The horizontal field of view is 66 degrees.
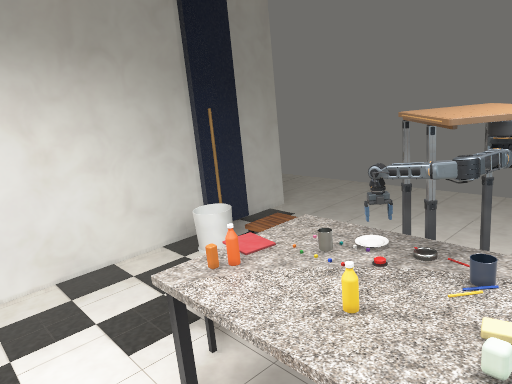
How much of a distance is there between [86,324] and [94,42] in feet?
8.772

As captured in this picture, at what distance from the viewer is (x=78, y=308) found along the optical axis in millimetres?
3384

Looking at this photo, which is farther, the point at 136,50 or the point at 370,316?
the point at 136,50

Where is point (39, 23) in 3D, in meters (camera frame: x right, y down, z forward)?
(-1.970, -1.533, 3.567)

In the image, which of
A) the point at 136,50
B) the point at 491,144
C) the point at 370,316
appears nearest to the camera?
the point at 370,316

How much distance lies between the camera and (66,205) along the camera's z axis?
3900 millimetres

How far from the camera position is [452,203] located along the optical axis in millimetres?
5232

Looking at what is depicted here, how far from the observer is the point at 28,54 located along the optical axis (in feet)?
11.604

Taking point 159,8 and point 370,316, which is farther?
point 159,8

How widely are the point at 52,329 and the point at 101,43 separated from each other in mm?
2720

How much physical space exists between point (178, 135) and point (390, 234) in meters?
3.066

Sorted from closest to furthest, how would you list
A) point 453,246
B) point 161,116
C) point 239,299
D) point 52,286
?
1. point 239,299
2. point 453,246
3. point 52,286
4. point 161,116

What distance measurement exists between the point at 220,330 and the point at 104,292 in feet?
4.574

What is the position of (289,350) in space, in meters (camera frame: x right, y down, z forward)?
(0.114, 0.539, 1.334)

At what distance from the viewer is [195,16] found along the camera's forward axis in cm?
451.4

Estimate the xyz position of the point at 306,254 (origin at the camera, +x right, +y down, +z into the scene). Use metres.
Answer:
(0.272, 0.336, 2.108)

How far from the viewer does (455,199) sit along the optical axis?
17.685ft

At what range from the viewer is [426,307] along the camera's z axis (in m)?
1.507

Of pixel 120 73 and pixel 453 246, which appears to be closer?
pixel 453 246

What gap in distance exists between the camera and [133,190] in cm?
435.3

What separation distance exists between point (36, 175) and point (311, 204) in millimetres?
3613

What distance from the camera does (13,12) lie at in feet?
11.241

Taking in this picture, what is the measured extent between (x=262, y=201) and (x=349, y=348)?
4.407 metres
